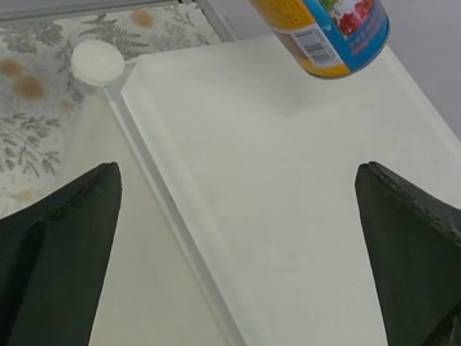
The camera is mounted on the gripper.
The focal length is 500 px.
fingertips to the white lid at (x=99, y=63), forward component along the gripper's pointing direction only? 15.9 centimeters
Do we move right or left to line up with the white lid at (x=99, y=63)? Left
